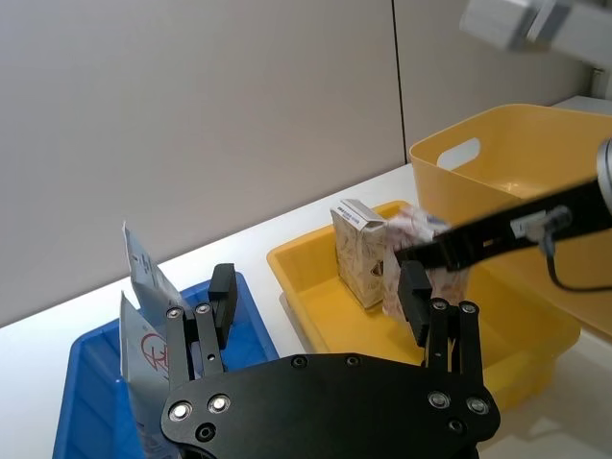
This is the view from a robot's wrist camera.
<question>So how far away from us is pixel x=225, y=185 in this picture?
A. 58.6 cm B. 135.2 cm C. 89.0 cm</question>
<answer>A. 58.6 cm</answer>
<question>Is it pixel x=544, y=181 or pixel x=77, y=47 that's farther from the camera?
A. pixel x=77, y=47 B. pixel x=544, y=181</question>
<answer>B. pixel x=544, y=181</answer>
<question>Pixel x=389, y=379 or pixel x=528, y=74, farther from camera?
A. pixel x=389, y=379 B. pixel x=528, y=74</question>
<answer>B. pixel x=528, y=74</answer>
<question>between pixel x=430, y=374 and pixel x=472, y=84 which is further from camera
A. pixel x=472, y=84 B. pixel x=430, y=374</question>
<answer>A. pixel x=472, y=84</answer>
<question>I'd like to know the distance between pixel x=544, y=181 and pixel x=389, y=379.
A. 12.2 cm B. 25.3 cm C. 52.4 cm</question>
<answer>C. 52.4 cm</answer>
<question>Roughly how far is pixel x=225, y=185 from pixel x=430, y=374 in the actual scene?
A. 51.5 cm B. 24.5 cm C. 108.3 cm</question>
<answer>A. 51.5 cm</answer>
<question>Q: distance between pixel x=77, y=47 and pixel x=528, y=74?
A. 105.0 cm B. 73.5 cm</question>
<answer>B. 73.5 cm</answer>
